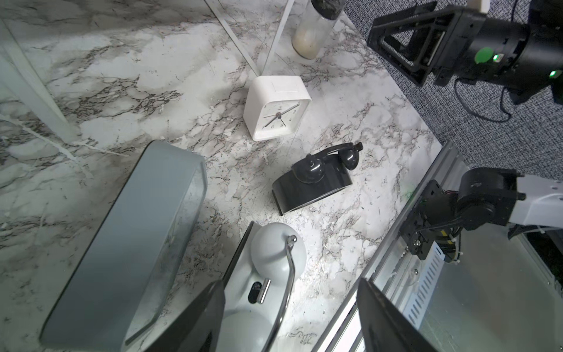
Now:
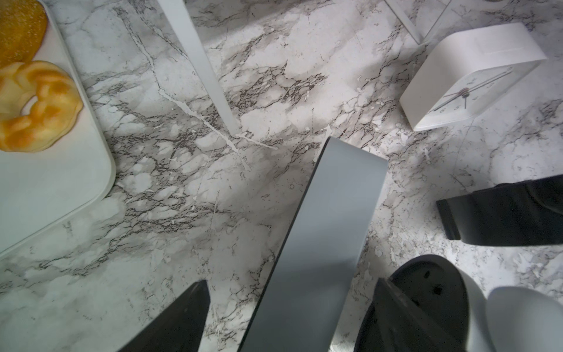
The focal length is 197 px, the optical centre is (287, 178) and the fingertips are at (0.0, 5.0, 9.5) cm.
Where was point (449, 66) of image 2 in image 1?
[258, 97]
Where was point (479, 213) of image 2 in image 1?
[282, 190]
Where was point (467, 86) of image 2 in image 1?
[279, 111]
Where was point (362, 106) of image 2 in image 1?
[215, 121]
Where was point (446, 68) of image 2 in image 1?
[257, 98]
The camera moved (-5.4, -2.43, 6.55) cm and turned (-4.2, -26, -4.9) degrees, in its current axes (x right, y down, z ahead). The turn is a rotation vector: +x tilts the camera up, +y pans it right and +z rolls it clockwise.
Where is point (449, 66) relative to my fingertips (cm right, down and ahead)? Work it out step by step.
In image 1: (258, 97)
Lens distortion: small
With the camera's turn undone = (258, 97) rotated by (4.2, 26, 4.9) degrees = (359, 77)
Parallax in x = 359 - 449 = -90 px
Pixels from centre = 359 - 287 = 72 px
Depth = (focal length × move right - pixels from centre × move ahead) / parallax = (197 × (-5.4) - 72 × 6.55) / (-90) = (-1063.8 - 471.6) / (-90) = -1535.4 / (-90) = 17.1 cm
Right of the camera ≈ 14.1 cm
Down from the camera ≈ -9.2 cm
Offset = (right, down, depth) - fingertips = (14.1, -9.2, 17.1) - (0.0, 5.0, 9.5) = (14.1, -14.2, 7.6) cm
Between the fingers? no
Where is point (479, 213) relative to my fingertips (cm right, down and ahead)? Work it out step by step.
In image 1: (282, 190)
Lens distortion: small
With the camera's turn undone = (282, 190) rotated by (4.2, 26, 4.9) degrees = (376, 179)
Parallax in x = 376 - 479 = -103 px
Pixels from centre = 376 - 287 = 89 px
Depth = (focal length × move right - pixels from centre × move ahead) / parallax = (197 × (-5.4) - 89 × 6.55) / (-103) = (-1063.8 - 582.95) / (-103) = -1646.75 / (-103) = 16.0 cm
Right of the camera ≈ 15.6 cm
Down from the camera ≈ 2.6 cm
Offset = (right, down, depth) - fingertips = (15.6, 2.6, 16.0) - (0.0, 5.0, 9.5) = (15.6, -2.4, 6.5) cm
Between the fingers? no
